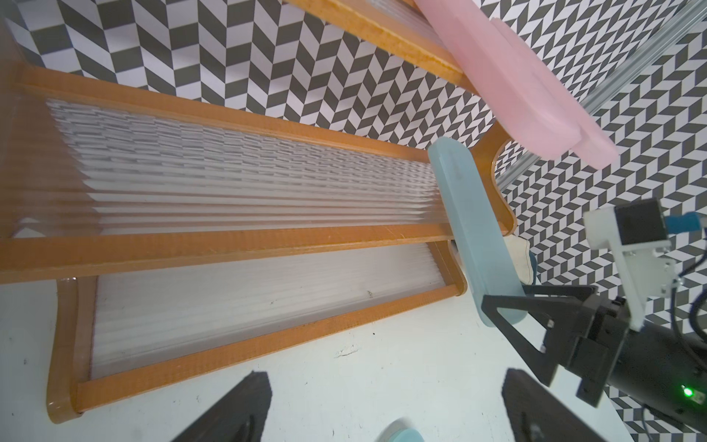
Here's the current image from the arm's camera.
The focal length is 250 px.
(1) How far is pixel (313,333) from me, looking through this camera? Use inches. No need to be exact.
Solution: 12 inches.
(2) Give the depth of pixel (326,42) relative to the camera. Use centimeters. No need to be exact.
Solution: 31 centimeters.
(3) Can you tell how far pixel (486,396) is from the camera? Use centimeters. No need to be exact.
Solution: 40 centimeters.
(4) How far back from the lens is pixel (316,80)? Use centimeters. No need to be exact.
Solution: 35 centimeters.
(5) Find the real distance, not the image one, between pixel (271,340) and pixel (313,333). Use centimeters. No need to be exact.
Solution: 5 centimeters.
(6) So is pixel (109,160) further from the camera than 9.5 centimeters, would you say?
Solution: Yes.
